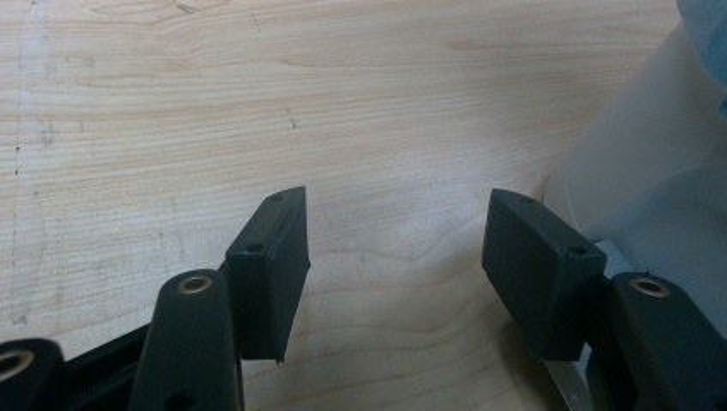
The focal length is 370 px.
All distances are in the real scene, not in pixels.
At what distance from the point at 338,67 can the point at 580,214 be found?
0.122 metres

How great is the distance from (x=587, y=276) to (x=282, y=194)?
0.072 m

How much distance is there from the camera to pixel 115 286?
0.115 metres

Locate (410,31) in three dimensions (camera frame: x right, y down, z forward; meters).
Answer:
(0.026, -0.095, 0.201)

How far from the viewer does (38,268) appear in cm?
11.4

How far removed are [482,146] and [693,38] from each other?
0.286 ft

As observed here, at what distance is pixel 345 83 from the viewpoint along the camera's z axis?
174 mm

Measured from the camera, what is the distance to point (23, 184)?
0.127 meters

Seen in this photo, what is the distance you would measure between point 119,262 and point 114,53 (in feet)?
0.328

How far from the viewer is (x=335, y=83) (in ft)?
0.568

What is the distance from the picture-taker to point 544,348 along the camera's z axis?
0.260ft

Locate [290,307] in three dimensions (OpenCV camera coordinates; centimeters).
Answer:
(-1.7, 2.4, 8.7)

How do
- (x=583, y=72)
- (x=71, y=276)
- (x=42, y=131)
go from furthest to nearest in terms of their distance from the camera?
(x=583, y=72) > (x=42, y=131) > (x=71, y=276)

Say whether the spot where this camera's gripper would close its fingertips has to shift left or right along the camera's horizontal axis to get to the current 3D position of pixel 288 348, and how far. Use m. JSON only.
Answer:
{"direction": "left", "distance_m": 0.032}

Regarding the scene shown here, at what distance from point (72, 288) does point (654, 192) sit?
6.59 inches

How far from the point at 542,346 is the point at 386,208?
0.077 m

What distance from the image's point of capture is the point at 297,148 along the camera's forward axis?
0.497 feet

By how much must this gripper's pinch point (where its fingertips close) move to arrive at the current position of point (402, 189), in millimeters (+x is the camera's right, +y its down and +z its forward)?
(6, -14, 36)

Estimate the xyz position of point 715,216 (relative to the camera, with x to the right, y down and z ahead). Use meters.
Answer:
(0.084, 0.003, 0.088)

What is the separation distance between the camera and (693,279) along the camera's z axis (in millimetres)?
98

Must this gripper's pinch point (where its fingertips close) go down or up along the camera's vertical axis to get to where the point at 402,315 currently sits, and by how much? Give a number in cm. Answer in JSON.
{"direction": "down", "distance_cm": 2.9}

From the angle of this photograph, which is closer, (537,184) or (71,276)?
(71,276)

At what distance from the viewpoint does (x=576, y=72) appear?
0.675 ft

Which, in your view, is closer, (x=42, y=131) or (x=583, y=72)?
(x=42, y=131)

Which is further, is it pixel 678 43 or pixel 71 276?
pixel 71 276

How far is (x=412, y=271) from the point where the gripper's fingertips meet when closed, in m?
0.026

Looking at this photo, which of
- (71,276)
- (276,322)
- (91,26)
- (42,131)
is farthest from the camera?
(91,26)
